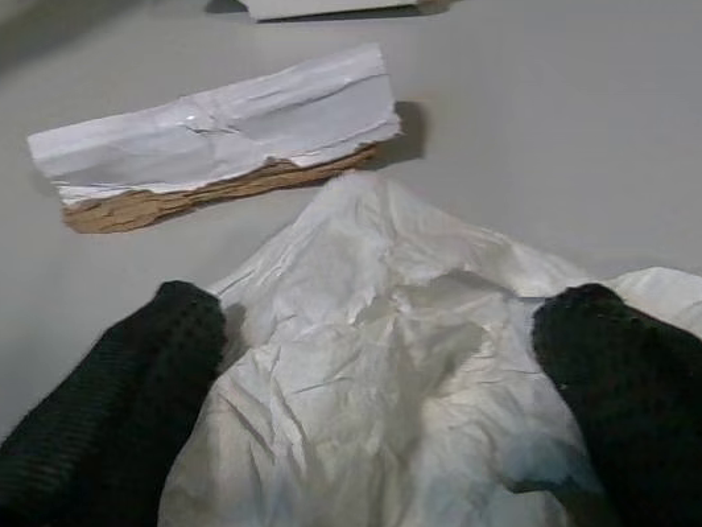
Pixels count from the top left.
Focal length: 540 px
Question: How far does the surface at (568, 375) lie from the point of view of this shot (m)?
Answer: 0.086 metres, roughly.

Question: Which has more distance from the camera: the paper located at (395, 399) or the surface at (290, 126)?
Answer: The surface at (290, 126), I'd say.

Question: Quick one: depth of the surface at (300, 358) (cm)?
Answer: Around 8.8 centimetres.

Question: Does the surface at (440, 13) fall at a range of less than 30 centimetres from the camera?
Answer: Yes.

